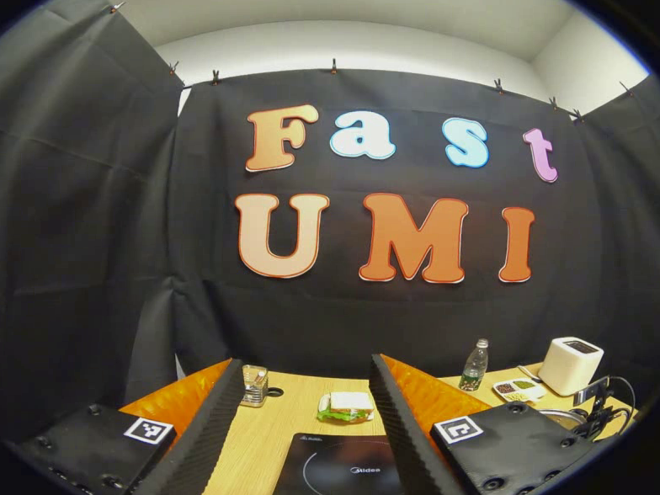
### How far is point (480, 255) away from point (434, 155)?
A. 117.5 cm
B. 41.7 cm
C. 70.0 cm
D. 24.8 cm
B

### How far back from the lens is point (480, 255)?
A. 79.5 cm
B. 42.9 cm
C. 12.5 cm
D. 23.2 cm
A

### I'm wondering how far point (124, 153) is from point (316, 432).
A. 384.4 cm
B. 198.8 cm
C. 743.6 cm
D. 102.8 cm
D

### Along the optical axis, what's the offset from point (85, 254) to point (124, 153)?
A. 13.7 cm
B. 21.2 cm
A

